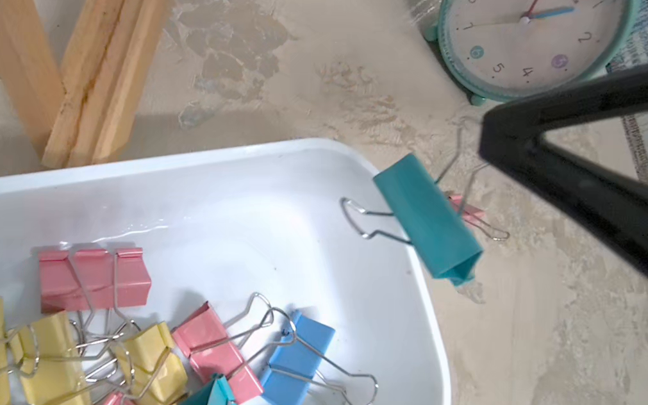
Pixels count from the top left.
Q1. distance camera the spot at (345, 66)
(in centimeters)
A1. 34.3 cm

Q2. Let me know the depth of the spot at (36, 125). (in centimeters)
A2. 16.1 cm

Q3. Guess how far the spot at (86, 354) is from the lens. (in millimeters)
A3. 184 mm

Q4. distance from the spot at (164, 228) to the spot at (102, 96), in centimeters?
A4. 7.5 cm

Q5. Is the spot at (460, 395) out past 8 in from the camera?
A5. Yep

